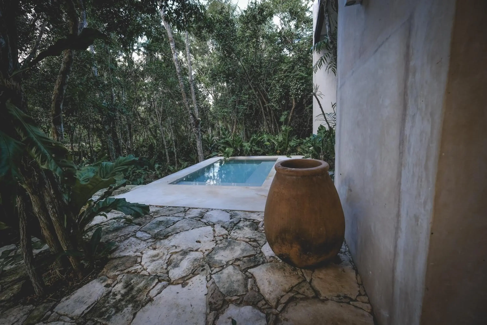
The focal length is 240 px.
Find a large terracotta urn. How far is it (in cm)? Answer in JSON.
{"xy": [304, 214], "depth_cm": 179.5}
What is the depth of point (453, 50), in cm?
117.5
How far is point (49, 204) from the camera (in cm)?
183.9
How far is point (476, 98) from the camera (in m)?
1.17
